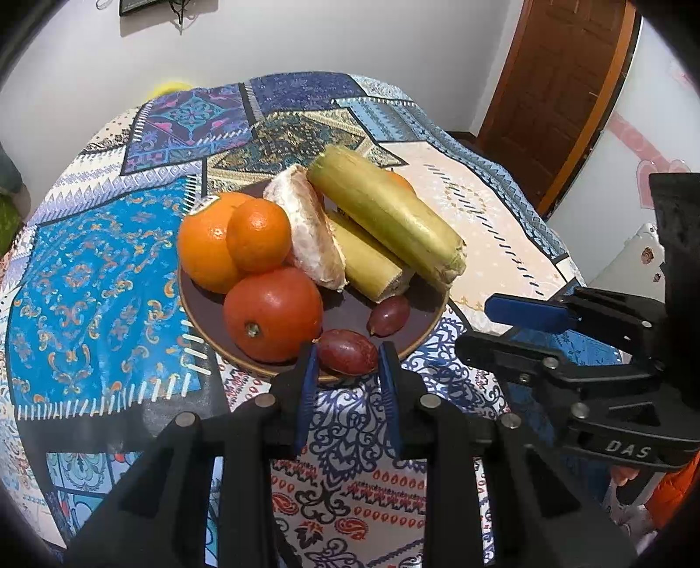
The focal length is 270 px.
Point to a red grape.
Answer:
[348,351]

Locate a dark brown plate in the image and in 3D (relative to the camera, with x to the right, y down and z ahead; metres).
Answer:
(345, 312), at (-0.003, 0.020, 0.171)

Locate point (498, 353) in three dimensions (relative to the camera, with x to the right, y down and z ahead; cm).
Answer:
(6.4, 3.2, 10.2)

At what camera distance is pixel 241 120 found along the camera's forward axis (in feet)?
1.116

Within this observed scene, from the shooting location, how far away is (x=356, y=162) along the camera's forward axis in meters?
0.151

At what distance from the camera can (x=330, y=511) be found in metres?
0.102

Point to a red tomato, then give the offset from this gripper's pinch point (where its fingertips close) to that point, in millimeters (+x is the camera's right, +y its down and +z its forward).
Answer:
[273,312], offset (-33, -21, -18)

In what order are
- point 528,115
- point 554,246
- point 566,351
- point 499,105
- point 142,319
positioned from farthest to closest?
point 499,105 > point 528,115 > point 554,246 > point 566,351 > point 142,319

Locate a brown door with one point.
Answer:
(559,87)

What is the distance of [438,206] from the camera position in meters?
0.257

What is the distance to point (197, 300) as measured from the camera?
0.144m

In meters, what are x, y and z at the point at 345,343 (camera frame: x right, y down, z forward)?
(-0.002, 0.027, 0.116)

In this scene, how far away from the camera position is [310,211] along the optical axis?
0.140 metres

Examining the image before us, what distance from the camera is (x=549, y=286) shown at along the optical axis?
22.2 centimetres

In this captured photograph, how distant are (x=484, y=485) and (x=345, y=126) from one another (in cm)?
43.5

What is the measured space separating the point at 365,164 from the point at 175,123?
36.2 cm

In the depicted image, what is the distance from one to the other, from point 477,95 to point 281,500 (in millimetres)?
2315

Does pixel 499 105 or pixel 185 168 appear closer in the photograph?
pixel 185 168

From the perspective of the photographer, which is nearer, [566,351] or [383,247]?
[383,247]

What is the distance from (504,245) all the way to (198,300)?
27.4cm

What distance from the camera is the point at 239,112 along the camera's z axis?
0.353 m
